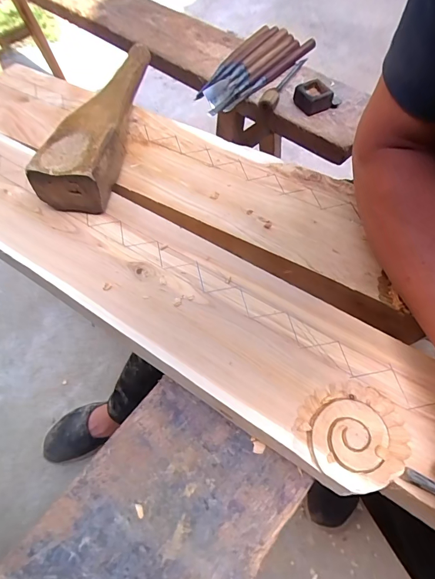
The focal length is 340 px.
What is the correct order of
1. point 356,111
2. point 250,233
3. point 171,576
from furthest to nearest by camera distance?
point 356,111 → point 250,233 → point 171,576

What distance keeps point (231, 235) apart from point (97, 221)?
0.131 m

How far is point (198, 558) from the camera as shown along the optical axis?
9.82 inches

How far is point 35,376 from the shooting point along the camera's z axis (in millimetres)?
861

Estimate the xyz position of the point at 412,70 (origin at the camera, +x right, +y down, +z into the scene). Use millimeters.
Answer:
(133, -149, 235)

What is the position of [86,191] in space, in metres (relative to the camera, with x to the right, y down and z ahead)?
(-0.119, -0.089, 0.312)

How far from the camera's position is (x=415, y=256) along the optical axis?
0.815ft

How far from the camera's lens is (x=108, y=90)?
38.0cm

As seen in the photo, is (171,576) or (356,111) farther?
(356,111)

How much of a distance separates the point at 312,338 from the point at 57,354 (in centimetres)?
80.0

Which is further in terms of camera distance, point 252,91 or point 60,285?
point 252,91

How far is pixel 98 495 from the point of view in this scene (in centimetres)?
26.8

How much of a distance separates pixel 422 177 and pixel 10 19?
85.71 inches

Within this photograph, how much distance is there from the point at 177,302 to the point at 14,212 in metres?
0.197

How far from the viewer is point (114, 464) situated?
0.279 m

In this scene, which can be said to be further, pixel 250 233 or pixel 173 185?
pixel 173 185

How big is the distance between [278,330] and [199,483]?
5.35 inches

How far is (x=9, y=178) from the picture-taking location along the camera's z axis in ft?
1.196

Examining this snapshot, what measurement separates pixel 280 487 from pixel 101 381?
67.1cm

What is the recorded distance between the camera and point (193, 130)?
405mm

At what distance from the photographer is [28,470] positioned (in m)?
0.757

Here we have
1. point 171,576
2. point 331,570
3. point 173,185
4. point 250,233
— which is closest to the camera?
point 171,576

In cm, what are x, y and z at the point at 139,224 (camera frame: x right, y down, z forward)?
(-7.5, -6.3, 33.0)
